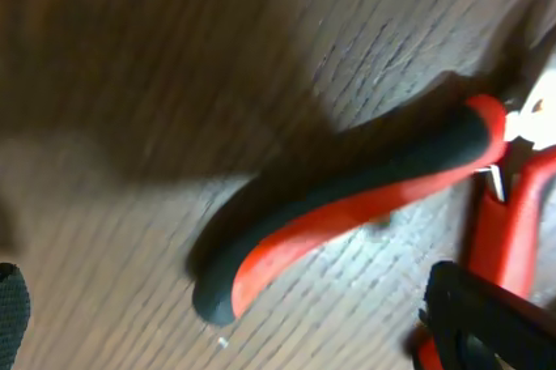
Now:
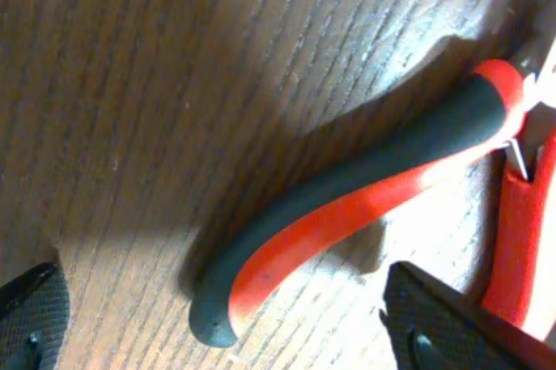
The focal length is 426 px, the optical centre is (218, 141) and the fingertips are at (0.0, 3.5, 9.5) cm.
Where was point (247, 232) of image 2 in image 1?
[254, 225]
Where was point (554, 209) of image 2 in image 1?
[522, 232]
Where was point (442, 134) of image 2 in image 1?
[436, 152]
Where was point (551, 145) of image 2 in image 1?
[525, 173]
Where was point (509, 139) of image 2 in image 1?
[490, 164]
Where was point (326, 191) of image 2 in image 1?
[331, 192]
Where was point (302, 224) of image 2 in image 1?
[307, 219]
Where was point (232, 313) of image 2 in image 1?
[234, 294]
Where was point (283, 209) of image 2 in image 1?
[290, 206]
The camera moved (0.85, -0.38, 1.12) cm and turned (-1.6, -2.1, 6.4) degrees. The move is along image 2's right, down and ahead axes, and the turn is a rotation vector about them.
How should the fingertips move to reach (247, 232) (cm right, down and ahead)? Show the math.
Same point in image 1: (254, 225)
Lens distortion: small
With the camera's turn undone = (254, 225) rotated by (1.6, 2.1, -6.4) degrees = (278, 208)
Parallax in x = 278 - 247 = 31 px
Pixels from centre = 278 - 218 = 60 px
Depth = (focal length × move right - pixels from centre × move ahead) / parallax = (426 × 0.85 - 60 × 1.12) / 31 = (362.1 - 67.2) / 31 = 294.9 / 31 = 9.5 cm
Right of the camera = (x - centre x) × depth / focal length = (247 - 218) × 9.5 / 426 = 0.6 cm
Down from the camera = (y - centre y) × depth / focal length = (232 - 141) × 9.5 / 426 = 2.0 cm
Offset = (right, down, depth) - fingertips = (0.6, 2.0, 9.5) - (0.0, 3.5, 9.5) = (0.6, -1.5, 0.0) cm
If I closed now, would that point be between the fingertips? maybe
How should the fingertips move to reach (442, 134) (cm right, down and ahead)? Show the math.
Same point in image 1: (436, 152)
Lens distortion: small, but there's too little parallax to triangulate reliably
Depth ≈ 7.7 cm
Right of the camera = (x - centre x) × depth / focal length = (442 - 218) × 7.7 / 426 = 4.0 cm
Down from the camera = (y - centre y) × depth / focal length = (134 - 141) × 7.7 / 426 = -0.1 cm
Offset = (right, down, depth) - fingertips = (4.0, -0.1, 7.7) - (0.0, 3.5, 9.5) = (4.0, -3.6, -1.8) cm
If I closed now, would that point be between the fingertips? no
